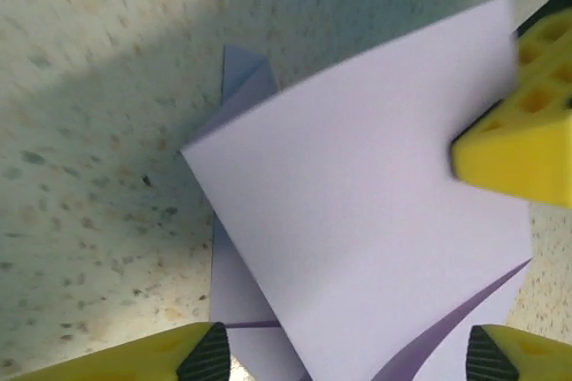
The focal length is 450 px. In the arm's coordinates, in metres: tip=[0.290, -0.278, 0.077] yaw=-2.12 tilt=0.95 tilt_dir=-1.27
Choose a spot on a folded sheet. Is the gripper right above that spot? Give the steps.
Folded sheet: at (364, 240)
Going straight down, the gripper lands at: (204, 318)
Offset right in the image ~ 0.029 m
Offset up in the image ~ 0.024 m
Image right, in the arm's axes = (cos(yaw), sin(yaw)) = (cos(-2.12), sin(-2.12)) = (-0.522, -0.853)
Image up, in the arm's axes = (-sin(yaw), cos(yaw)) = (0.853, -0.522)
Move = offset right * image right + offset up * image up = 0.029 * (-0.522, -0.853) + 0.024 * (0.853, -0.522) = (0.005, -0.037) m
Target = tip + move = (0.290, -0.278) + (0.005, -0.037) = (0.295, -0.315) m
Length of the move = sqrt(0.005**2 + (-0.037)**2) = 0.037 m
Lined up (within 0.02 m)? 0.037 >= 0.02, so no
